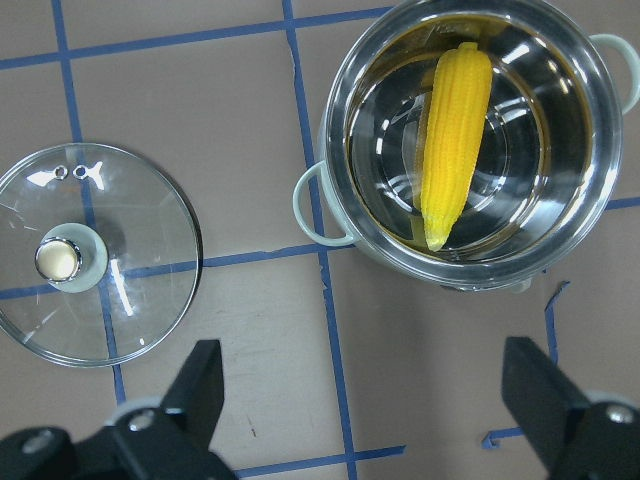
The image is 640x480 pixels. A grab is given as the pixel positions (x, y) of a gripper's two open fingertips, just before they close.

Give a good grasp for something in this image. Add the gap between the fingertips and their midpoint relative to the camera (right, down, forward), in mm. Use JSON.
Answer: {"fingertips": [[29, 249], [113, 274]], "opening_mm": 84, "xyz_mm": [-251, 23, 457]}

